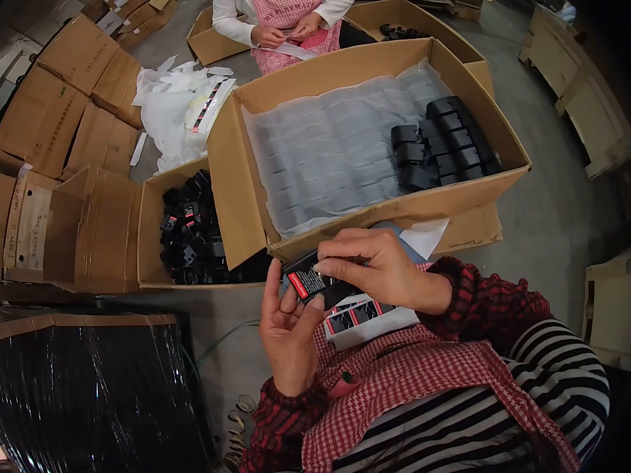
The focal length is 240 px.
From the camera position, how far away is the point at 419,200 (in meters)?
0.461

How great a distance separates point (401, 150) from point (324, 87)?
0.330 meters

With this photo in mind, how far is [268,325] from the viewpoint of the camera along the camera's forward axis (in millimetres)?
254

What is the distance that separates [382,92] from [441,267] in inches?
24.65

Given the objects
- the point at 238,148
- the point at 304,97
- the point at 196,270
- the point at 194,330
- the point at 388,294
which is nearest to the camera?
the point at 388,294

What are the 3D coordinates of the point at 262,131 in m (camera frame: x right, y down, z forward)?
(-0.158, -0.328, 0.689)

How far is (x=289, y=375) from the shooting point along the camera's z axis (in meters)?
0.235

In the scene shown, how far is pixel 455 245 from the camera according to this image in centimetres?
63.5

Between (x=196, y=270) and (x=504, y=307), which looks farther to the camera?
(x=196, y=270)

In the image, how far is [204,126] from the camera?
79.6cm

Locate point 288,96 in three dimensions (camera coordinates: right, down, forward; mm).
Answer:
(-74, -442, 671)

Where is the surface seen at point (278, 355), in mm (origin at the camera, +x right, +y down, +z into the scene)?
(-38, 130, 239)

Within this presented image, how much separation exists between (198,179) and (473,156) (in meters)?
0.995

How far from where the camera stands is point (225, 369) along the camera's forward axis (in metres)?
0.905

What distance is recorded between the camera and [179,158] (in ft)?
3.246

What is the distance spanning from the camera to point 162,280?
3.047ft

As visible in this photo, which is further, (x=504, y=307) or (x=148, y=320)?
(x=148, y=320)

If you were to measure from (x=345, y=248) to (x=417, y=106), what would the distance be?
0.644 metres

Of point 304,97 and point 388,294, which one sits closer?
point 388,294

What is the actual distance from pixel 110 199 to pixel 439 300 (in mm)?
1088

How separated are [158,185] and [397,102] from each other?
39.17 inches

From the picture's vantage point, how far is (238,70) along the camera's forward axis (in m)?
1.187

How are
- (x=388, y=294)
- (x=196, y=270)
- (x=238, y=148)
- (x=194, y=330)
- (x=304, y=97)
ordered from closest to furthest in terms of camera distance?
(x=388, y=294)
(x=238, y=148)
(x=304, y=97)
(x=196, y=270)
(x=194, y=330)
